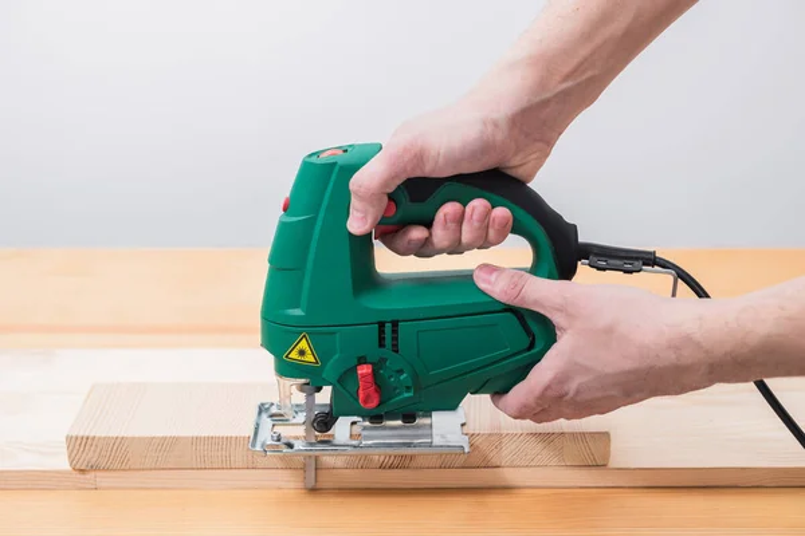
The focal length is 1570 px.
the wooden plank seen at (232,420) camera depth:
106.1 cm
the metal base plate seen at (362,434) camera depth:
103.1 cm
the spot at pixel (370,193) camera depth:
96.1 cm
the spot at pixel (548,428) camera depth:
105.9 cm
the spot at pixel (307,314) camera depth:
98.4 cm
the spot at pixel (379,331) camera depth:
99.9 cm
